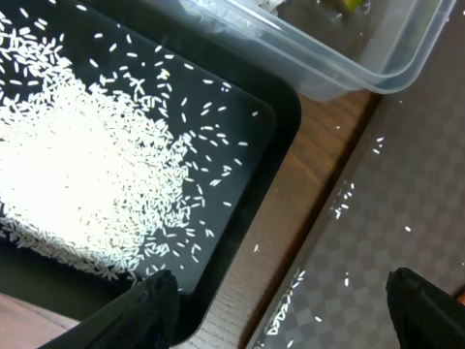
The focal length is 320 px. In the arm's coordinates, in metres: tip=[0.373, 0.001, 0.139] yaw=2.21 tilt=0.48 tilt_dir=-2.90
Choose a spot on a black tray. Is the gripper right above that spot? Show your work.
Black tray: pixel (8, 268)
Where the gripper would land: (244, 224)
Error right in the picture: about -0.147 m
Error up in the picture: about -0.027 m
Picture right, in the arm's axes = (cos(yaw), sin(yaw)) = (cos(2.21), sin(2.21)) = (-0.597, 0.803)
Picture up, in the arm's axes = (-sin(yaw), cos(yaw)) = (-0.803, -0.597)
Move = error right * picture right + error up * picture up = -0.147 * (-0.597, 0.803) + (-0.027) * (-0.803, -0.597) = (0.109, -0.102) m
New position = tip + move = (0.373, 0.001) + (0.109, -0.102) = (0.482, -0.101) m
Distance to move = sqrt(0.109^2 + (-0.102)^2) = 0.149 m
Lined up (within 0.02 m)? 0.149 >= 0.02, so no
